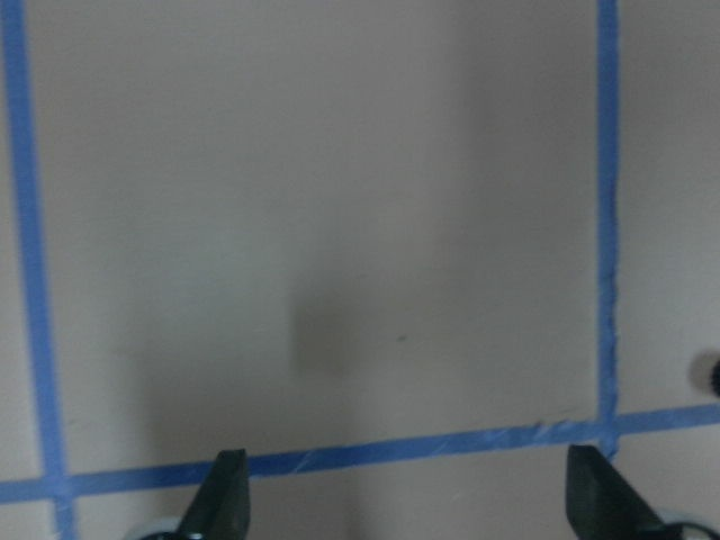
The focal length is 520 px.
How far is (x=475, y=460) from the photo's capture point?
23.7 centimetres

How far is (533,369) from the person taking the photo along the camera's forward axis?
235 millimetres

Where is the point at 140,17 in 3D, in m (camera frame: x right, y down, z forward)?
(-0.090, -0.103, 0.210)

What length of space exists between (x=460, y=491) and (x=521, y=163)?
5.88 inches

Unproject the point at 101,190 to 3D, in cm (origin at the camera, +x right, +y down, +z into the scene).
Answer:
(-10.7, -3.4, 21.5)

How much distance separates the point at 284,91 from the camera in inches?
8.55

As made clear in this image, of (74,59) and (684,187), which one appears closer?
(74,59)

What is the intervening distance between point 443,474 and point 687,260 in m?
0.15

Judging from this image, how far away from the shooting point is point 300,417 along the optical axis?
0.751ft

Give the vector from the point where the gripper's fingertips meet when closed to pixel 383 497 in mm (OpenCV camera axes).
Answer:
(-3, 44, 74)

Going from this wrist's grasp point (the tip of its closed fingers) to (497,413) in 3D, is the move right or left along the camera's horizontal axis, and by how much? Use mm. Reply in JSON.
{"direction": "right", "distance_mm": 48}

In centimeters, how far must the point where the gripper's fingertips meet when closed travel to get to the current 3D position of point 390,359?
7.2

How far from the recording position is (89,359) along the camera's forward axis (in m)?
0.22

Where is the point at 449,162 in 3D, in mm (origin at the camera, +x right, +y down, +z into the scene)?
(37, -47, 225)

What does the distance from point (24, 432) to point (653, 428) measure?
279 mm

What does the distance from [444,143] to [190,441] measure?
0.555 ft

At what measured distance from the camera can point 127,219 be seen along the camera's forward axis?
21.6 cm

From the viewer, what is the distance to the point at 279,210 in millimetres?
221

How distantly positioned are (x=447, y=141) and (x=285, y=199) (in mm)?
74

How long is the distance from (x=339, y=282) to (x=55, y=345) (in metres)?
0.12

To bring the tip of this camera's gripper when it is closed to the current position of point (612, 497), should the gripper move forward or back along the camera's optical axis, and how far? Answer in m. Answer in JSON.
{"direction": "back", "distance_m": 0.042}

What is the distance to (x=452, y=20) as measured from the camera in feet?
0.72

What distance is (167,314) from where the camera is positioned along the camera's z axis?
0.22 m

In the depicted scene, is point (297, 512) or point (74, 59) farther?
point (297, 512)
